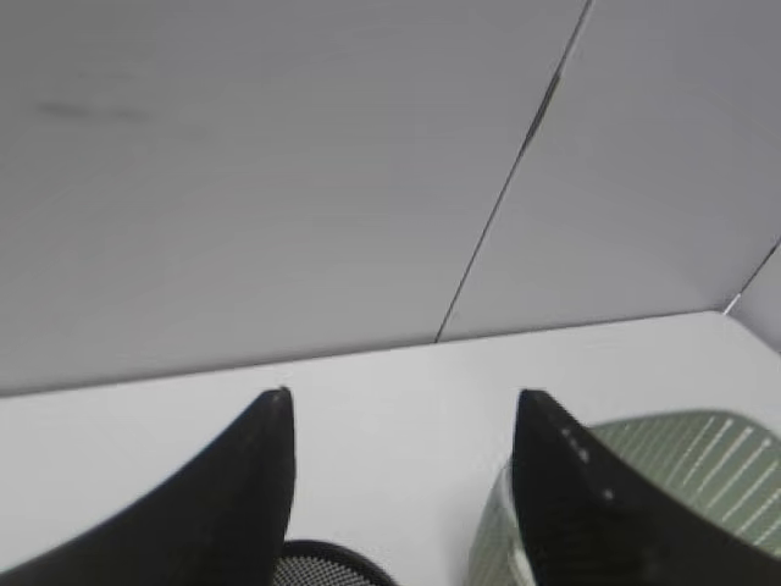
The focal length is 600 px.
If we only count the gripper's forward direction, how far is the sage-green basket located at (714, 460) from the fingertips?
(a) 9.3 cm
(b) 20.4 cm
(b) 20.4 cm
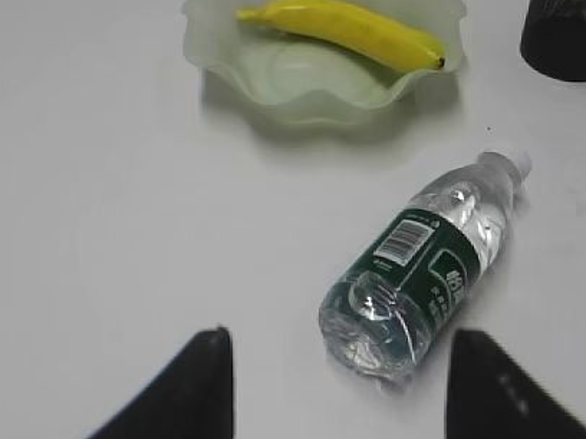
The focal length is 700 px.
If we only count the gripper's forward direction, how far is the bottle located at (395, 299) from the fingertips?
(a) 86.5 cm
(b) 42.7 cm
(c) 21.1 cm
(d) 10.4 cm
(c) 21.1 cm
